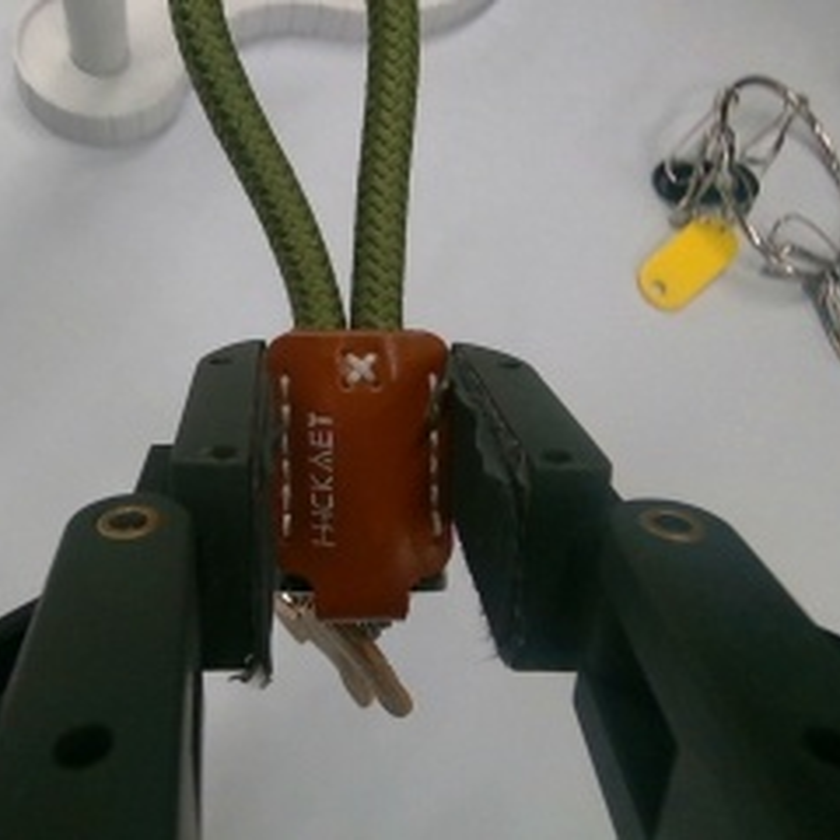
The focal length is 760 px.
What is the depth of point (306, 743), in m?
0.23
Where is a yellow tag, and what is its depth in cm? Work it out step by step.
Location: (691, 260)
Edges: (668, 241), (708, 281)
Size in pixels = sqrt((708 - 668)^2 + (281 - 241)^2) = 57 px
Real size: about 2.2 cm
Distance = focal length * real size / size in pixels = 760 * 2.2 / 57 = 29.3 cm
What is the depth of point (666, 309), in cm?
29.1
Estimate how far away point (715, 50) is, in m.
0.33
